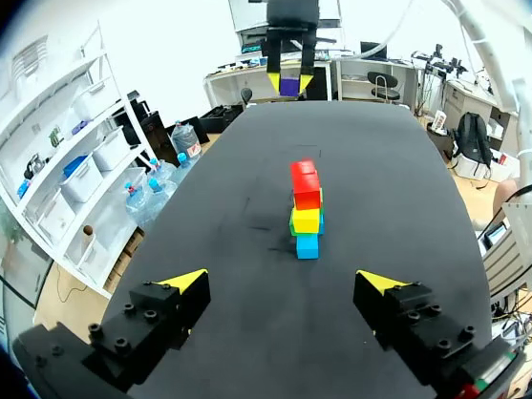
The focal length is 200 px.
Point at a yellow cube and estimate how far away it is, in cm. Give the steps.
Location: (306, 220)
Endpoints: (292, 220), (319, 220)
Span in pixels = 319 − 292 = 27 px
Physical span ≈ 3.3 cm
Distance = focal length × physical span / span in pixels = 200 × 3.3 / 27 = 24.4 cm
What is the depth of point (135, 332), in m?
0.043
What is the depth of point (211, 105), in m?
2.741
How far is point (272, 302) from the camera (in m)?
0.253
